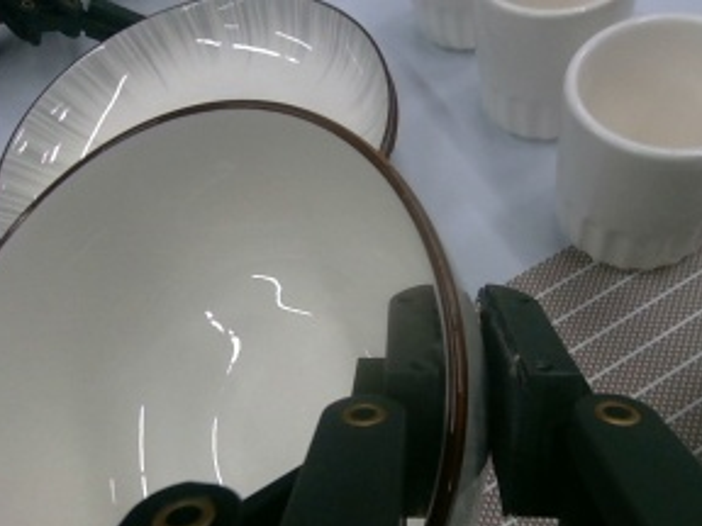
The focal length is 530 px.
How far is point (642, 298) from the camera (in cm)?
20.3
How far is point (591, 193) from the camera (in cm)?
17.7
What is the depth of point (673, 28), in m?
0.17
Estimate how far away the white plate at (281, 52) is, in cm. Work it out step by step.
True size ≈ 17.5 cm
Opposite edges: (13, 136), (380, 58)
Size in pixels = √((380 − 13)² + (136 − 58)²) = 375 px
Depth = focal length × true size ÷ size in pixels = 530 × 17.5 ÷ 375 = 24.7 cm
